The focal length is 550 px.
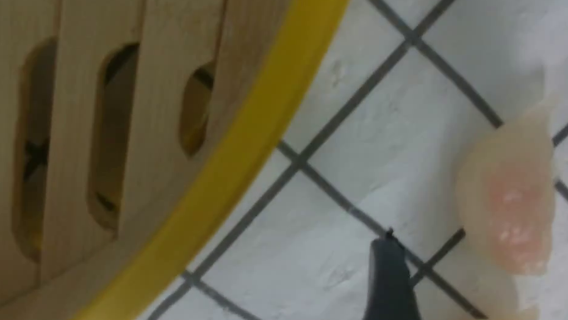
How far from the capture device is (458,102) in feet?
0.445

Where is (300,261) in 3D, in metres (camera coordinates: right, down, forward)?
(0.004, 0.026, 0.145)

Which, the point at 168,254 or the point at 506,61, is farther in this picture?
the point at 506,61

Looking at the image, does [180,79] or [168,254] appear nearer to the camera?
[168,254]

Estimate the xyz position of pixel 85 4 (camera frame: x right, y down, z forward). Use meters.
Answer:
(-0.035, -0.027, 0.097)

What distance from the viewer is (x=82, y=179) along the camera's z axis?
10.9 centimetres

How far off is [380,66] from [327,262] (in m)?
0.052

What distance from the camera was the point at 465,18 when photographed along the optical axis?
13.0 centimetres

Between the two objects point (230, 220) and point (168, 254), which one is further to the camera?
point (230, 220)

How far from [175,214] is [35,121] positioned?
0.183 ft

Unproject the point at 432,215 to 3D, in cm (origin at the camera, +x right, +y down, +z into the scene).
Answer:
(3.9, 1.5, 14.5)

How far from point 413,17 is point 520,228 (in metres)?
0.058

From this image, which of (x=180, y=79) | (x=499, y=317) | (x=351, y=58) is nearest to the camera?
(x=180, y=79)

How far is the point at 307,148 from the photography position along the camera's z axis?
13.6 cm

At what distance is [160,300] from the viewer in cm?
14.5

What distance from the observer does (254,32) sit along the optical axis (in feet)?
0.314

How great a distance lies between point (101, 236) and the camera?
11.1 cm

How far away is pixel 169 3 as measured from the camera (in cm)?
9.6

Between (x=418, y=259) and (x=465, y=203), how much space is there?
0.064 ft

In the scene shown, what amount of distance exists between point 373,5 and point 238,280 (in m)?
0.077

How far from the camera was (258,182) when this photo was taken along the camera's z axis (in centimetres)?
13.8

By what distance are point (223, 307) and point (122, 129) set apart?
57 mm

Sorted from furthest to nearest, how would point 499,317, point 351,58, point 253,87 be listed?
1. point 499,317
2. point 351,58
3. point 253,87
